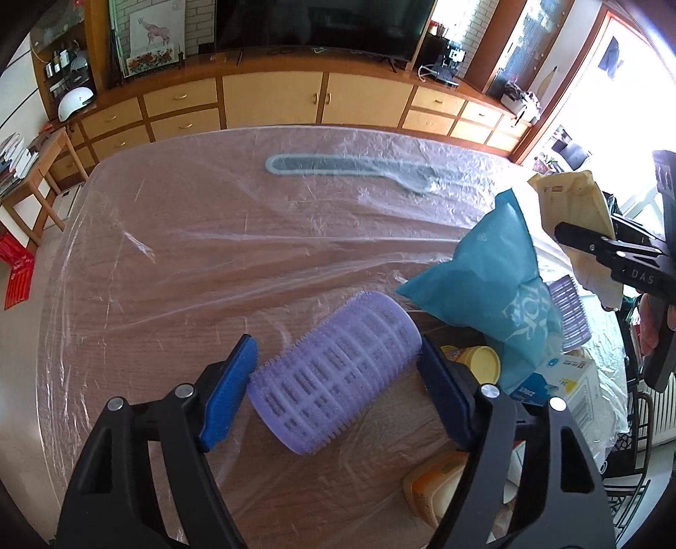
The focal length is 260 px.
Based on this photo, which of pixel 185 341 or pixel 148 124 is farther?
pixel 148 124

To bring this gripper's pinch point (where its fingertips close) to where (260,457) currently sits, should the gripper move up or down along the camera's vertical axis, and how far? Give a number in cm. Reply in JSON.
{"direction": "down", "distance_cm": 6.3}

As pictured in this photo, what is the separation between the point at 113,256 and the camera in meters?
0.143

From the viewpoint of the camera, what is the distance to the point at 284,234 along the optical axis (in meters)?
0.176

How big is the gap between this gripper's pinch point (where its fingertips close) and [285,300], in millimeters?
44

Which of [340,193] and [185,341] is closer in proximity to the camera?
[185,341]

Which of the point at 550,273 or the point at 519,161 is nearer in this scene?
the point at 550,273

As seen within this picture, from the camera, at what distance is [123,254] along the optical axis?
0.476 feet

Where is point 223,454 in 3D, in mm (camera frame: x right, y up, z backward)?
(-60, -97, -107)

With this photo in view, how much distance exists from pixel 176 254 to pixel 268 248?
66 millimetres

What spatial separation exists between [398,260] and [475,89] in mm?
2358

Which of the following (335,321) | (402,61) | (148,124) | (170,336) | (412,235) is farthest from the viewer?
(402,61)

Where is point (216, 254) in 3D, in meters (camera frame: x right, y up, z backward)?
(-0.078, 0.015, -0.160)

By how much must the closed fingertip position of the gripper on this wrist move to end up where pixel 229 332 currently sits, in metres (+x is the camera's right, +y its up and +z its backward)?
(-0.061, 0.003, -0.009)

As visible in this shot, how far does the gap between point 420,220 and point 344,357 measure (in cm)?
15.7

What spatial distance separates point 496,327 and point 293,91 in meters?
1.523

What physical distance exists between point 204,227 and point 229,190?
0.040 metres

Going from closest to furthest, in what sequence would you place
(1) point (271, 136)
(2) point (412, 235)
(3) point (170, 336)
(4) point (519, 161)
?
(3) point (170, 336) → (2) point (412, 235) → (1) point (271, 136) → (4) point (519, 161)

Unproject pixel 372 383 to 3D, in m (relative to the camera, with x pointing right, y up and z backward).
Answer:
(0.013, -0.038, -0.086)

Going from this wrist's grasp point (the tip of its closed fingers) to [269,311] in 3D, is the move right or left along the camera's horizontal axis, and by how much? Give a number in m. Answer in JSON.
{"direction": "left", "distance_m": 0.038}

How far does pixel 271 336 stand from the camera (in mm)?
144

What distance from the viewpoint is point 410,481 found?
108 mm

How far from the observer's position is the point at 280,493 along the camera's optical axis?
0.103m

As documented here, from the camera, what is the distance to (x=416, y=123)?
5.051 feet

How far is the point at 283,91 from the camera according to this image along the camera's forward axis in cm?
115.2

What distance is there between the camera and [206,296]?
0.146 m

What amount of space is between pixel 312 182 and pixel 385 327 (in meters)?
0.150
